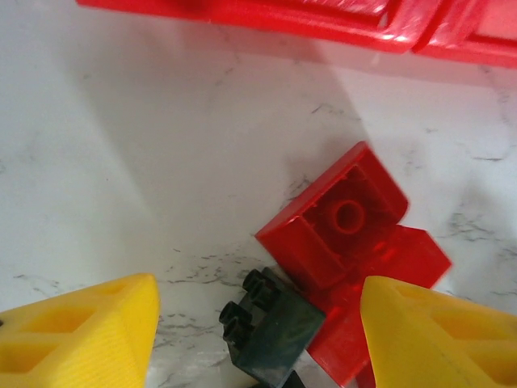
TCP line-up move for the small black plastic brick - right: 0.5 cm, down: 2.2 cm
